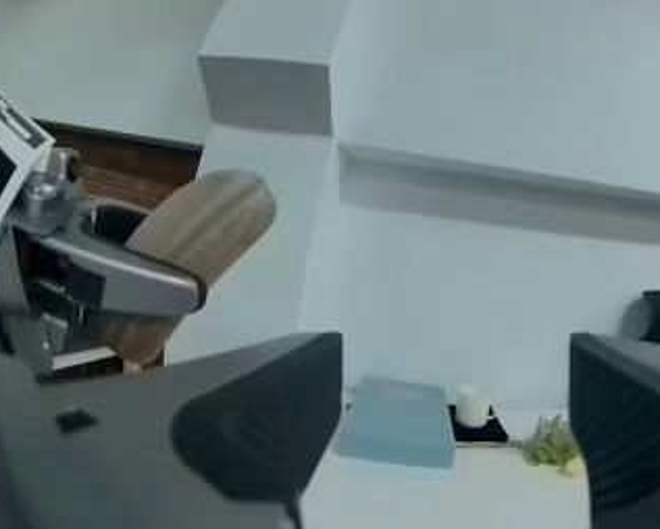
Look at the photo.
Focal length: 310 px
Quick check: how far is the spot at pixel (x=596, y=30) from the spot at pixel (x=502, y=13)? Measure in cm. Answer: 39.1cm
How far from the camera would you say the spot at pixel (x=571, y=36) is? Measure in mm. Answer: 669mm
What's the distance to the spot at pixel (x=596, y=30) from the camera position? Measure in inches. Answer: 25.2in
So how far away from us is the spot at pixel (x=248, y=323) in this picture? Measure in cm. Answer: 89.4cm
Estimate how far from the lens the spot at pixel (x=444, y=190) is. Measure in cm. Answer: 94.3cm
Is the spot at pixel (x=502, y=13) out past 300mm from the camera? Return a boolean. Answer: true
